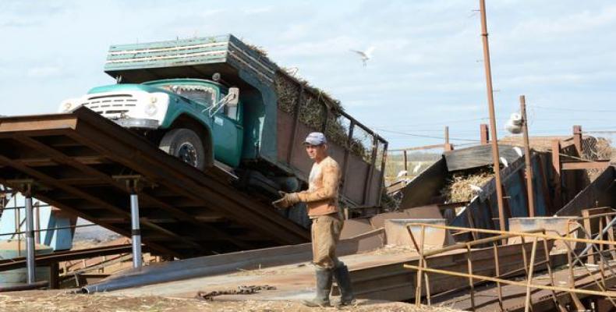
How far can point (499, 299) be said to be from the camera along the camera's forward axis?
32.0 feet

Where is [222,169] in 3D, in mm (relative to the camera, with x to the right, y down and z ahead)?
(-1236, 197, 12602)

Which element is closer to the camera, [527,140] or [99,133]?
[99,133]

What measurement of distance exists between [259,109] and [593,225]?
21.6 feet

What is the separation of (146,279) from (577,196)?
1046 cm

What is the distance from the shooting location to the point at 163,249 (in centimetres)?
1528

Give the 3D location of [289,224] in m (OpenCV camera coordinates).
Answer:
(-0.29, 1.08, 13.77)

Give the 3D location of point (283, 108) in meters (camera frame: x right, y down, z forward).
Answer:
(-0.39, -0.75, 13.81)

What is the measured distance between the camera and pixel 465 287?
35.8ft

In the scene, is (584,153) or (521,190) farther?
(584,153)

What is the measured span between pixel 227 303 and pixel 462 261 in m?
3.95

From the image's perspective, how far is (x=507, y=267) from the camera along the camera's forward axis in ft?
38.4

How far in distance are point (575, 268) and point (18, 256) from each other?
978 cm

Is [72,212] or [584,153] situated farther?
[584,153]

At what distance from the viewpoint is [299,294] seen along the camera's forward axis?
855 cm

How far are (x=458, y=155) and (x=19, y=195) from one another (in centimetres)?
990

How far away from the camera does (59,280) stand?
622 inches

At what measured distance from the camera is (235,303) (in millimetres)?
7852

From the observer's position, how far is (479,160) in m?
19.6

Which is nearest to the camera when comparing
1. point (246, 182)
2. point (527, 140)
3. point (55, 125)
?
point (55, 125)

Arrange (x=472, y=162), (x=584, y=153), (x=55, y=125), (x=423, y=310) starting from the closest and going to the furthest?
1. (x=423, y=310)
2. (x=55, y=125)
3. (x=472, y=162)
4. (x=584, y=153)

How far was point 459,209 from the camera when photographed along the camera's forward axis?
680 inches

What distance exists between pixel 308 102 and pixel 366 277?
607 cm
